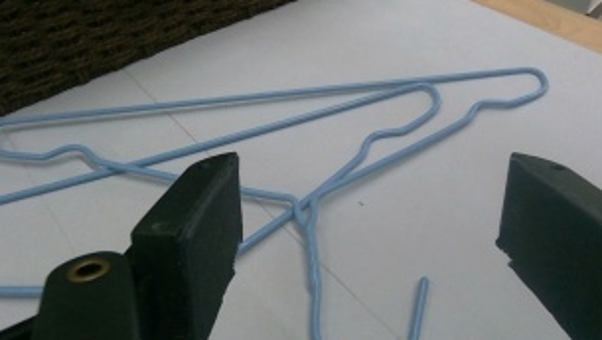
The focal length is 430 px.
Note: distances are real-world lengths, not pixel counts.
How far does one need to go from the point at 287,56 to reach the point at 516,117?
18.2cm

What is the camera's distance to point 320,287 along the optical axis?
0.213 metres

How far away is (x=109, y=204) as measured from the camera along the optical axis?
0.258 meters

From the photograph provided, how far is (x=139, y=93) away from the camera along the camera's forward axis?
1.078ft

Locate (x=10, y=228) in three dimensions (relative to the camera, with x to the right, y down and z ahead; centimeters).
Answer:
(-16.1, 3.2, 25.1)

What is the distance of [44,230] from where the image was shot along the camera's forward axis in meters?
0.248

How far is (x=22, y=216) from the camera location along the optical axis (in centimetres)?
25.6

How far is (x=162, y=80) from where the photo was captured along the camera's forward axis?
1.111 ft

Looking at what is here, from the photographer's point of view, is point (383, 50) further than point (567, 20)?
No

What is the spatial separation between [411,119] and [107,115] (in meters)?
0.214

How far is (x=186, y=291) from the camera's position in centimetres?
7.3

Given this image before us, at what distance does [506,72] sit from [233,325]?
0.878ft

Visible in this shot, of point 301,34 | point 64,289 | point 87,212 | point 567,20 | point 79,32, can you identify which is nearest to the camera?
point 64,289

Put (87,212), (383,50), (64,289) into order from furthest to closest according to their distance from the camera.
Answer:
(383,50) → (87,212) → (64,289)

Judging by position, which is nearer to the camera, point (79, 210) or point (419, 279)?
point (419, 279)

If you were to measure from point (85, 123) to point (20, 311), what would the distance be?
0.448 feet

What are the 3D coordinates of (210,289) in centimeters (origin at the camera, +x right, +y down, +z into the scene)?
(-1.7, 2.3, 8.3)

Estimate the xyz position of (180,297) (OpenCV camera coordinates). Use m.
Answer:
(-0.020, 0.021, 0.073)

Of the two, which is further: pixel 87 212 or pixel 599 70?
pixel 599 70

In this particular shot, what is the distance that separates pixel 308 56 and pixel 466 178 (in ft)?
0.545

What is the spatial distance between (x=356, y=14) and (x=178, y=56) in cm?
16.3

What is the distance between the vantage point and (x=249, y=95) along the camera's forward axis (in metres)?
0.313

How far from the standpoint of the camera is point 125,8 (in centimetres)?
32.8
